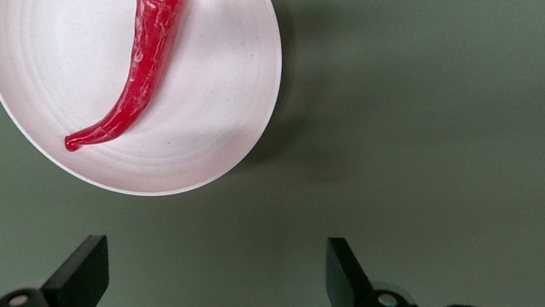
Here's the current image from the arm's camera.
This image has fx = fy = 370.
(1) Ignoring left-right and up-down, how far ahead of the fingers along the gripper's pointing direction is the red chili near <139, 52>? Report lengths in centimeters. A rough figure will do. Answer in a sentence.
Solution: To be level with the red chili near <139, 52>, the gripper must still advance 7 centimeters.
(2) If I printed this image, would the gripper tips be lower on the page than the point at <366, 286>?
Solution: No.
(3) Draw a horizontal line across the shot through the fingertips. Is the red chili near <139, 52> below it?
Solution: No.
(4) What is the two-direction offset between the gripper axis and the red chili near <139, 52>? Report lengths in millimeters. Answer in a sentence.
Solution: The in-plane displacement from the gripper axis to the red chili near <139, 52> amounts to 53 millimeters to the left and 89 millimeters up.
